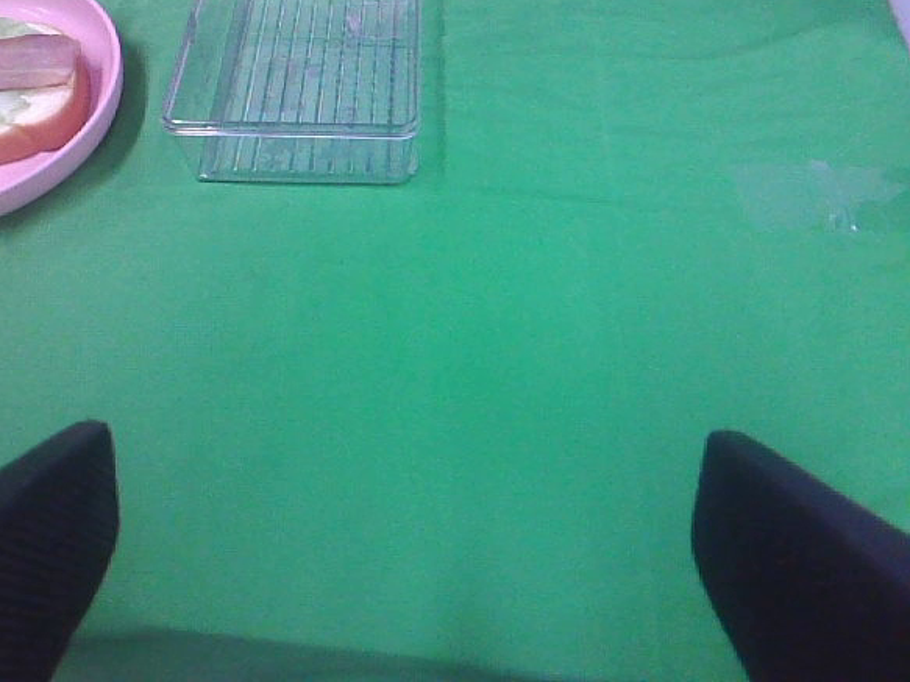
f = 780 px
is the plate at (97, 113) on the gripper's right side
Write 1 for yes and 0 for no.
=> 0
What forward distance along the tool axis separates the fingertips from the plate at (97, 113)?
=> around 32.8 centimetres
